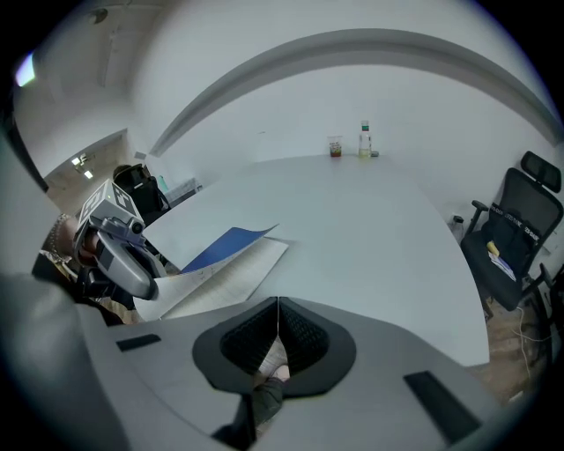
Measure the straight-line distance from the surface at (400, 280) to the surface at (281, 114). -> They're about 108.3 centimetres apart.
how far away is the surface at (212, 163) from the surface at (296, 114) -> Somewhere around 103.5 centimetres.
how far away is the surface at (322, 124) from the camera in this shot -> The camera is 69.9 centimetres from the surface at (322, 124).
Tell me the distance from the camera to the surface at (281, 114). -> 75.2 centimetres.
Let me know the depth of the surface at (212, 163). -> 130.0 centimetres.
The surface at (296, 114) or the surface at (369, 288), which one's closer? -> The surface at (369, 288), it seems.
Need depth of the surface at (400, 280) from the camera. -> About 13.1 centimetres.
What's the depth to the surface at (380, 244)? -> Its depth is about 18.1 centimetres.
